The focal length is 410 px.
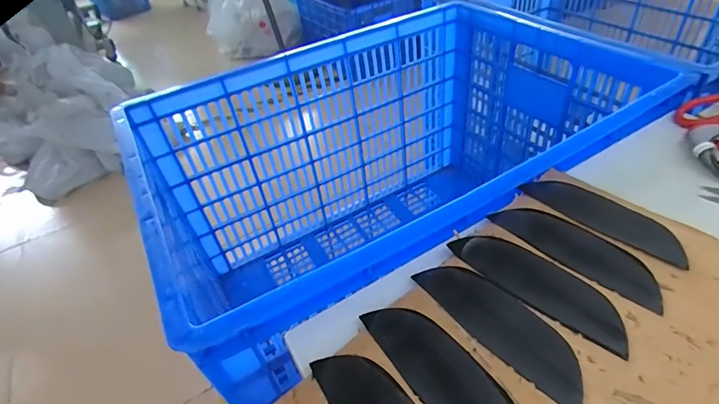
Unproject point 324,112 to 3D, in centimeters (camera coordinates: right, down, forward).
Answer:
(-6.8, -17.3, 78.9)

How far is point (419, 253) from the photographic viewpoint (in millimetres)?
383

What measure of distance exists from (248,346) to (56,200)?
1.940m

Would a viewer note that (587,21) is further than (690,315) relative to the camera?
Yes

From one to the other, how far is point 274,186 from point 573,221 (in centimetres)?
57.7

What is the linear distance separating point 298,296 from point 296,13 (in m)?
2.430

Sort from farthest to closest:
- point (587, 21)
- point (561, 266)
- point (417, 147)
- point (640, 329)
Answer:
point (587, 21)
point (417, 147)
point (561, 266)
point (640, 329)

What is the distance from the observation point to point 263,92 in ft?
2.315

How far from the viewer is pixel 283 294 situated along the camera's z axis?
32.8 cm

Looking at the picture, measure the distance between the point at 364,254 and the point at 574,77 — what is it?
517 millimetres

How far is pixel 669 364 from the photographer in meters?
0.268

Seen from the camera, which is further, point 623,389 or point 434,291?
point 434,291

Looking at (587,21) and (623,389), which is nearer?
(623,389)

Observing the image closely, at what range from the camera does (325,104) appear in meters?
0.777

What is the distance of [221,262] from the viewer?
2.791ft

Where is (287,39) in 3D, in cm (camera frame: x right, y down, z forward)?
(-46.9, -107.0, 266.4)

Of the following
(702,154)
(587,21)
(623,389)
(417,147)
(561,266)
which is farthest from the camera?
(587,21)

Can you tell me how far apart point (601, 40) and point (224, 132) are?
625 millimetres

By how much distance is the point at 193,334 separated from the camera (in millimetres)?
305

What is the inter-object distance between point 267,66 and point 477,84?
43.7cm

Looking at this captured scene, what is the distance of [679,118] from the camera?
47.4 cm

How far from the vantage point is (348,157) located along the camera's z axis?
870 millimetres

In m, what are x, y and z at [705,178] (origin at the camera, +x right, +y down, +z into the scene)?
(0.350, -0.024, 0.402)
